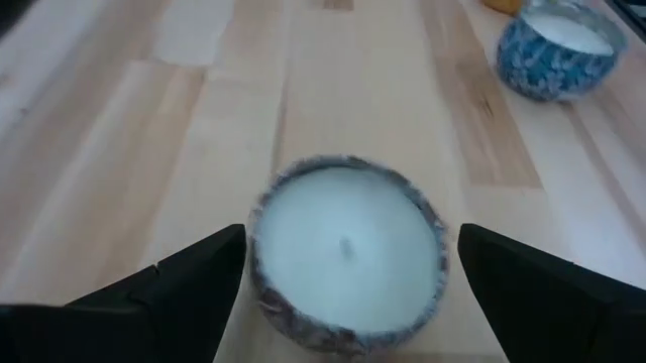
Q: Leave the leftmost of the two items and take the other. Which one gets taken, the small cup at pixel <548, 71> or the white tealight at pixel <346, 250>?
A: The small cup
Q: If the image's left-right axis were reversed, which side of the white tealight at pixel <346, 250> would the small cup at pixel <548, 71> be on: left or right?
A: Left
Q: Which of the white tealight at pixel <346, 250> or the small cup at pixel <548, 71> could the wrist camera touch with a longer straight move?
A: The small cup
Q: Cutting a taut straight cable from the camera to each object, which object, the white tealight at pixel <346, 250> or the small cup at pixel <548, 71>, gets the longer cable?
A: The small cup
